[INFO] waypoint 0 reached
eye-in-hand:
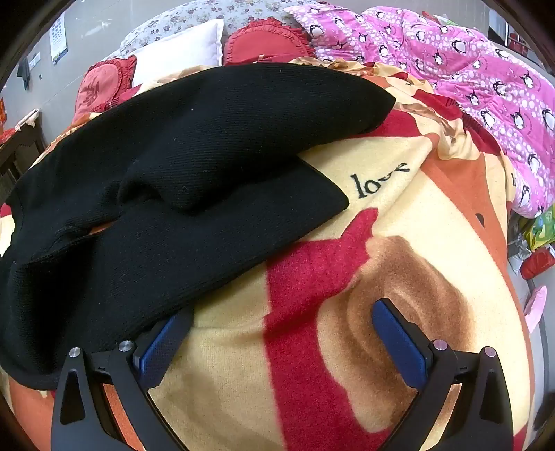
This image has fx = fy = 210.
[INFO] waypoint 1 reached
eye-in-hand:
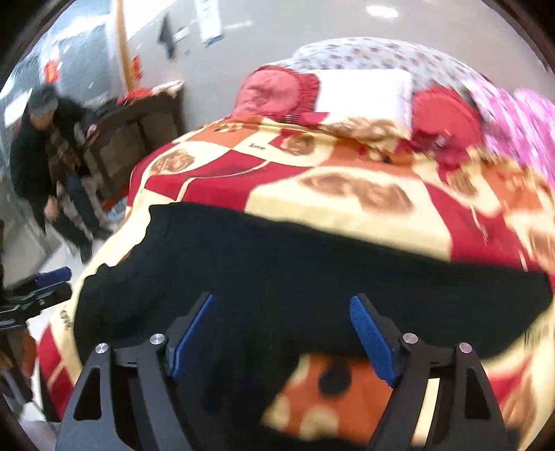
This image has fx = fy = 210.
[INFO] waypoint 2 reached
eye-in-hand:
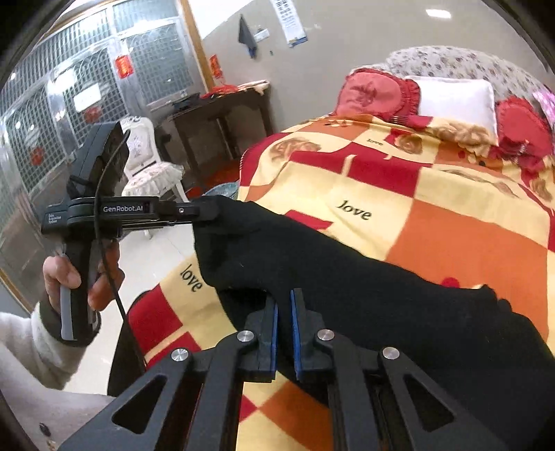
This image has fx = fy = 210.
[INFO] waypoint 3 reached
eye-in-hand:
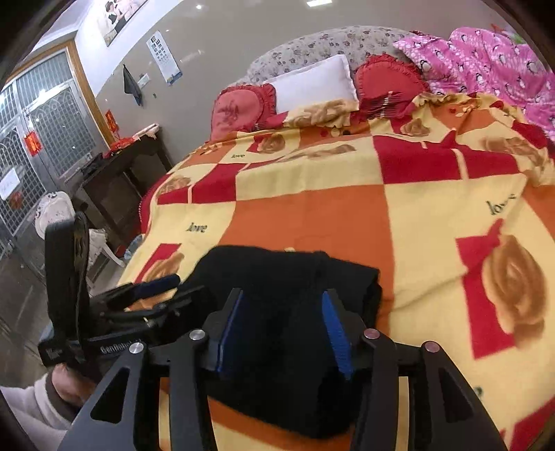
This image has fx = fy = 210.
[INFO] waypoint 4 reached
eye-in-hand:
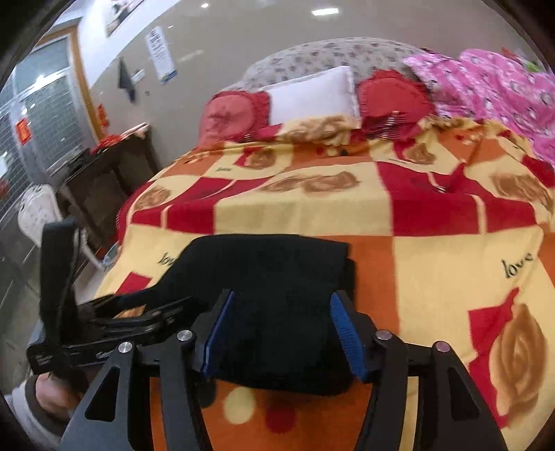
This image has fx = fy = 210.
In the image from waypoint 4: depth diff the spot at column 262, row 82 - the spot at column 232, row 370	63.1cm
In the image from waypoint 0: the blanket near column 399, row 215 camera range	13.8cm
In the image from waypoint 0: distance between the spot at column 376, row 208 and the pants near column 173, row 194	13.0cm
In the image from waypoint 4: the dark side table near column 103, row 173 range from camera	169.9cm
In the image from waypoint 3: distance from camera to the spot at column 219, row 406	15.0cm
